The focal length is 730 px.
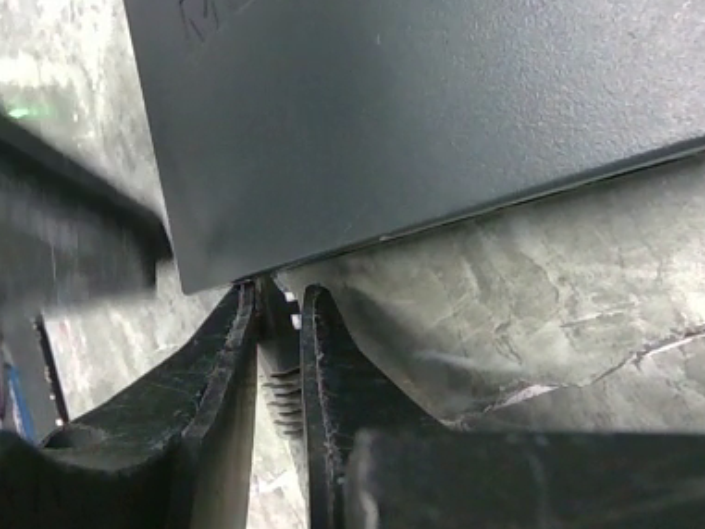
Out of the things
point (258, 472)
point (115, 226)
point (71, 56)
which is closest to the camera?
point (115, 226)

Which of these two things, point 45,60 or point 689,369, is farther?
point 45,60

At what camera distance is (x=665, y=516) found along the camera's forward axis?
0.033m

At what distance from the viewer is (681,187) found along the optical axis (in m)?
0.093

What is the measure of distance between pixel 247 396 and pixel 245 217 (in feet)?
0.102

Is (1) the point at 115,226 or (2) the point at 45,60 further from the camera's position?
(2) the point at 45,60

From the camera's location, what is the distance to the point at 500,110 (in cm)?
8.1

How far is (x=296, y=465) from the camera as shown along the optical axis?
0.178 metres

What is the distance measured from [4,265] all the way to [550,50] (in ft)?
0.345

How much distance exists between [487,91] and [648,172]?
29 mm

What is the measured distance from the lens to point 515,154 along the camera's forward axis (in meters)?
0.080

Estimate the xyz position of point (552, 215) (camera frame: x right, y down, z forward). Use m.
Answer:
(0.029, -0.007, 0.109)

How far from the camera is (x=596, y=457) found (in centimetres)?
3.4

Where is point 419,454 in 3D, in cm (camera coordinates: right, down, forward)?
(0.3, 0.9, 3.4)

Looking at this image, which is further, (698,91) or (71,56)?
(71,56)

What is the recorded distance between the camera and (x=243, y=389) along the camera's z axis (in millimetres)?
120

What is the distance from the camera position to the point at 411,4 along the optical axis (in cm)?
8.8

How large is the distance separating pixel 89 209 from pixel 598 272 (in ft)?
0.290

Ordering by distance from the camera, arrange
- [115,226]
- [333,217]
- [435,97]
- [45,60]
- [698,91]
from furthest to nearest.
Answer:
[45,60] → [115,226] → [333,217] → [435,97] → [698,91]

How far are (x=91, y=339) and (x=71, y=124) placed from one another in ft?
0.285

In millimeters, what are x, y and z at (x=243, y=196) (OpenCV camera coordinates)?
(-19, -12, 127)

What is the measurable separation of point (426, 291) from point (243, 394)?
38 millimetres

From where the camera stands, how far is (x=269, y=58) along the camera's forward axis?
0.374ft
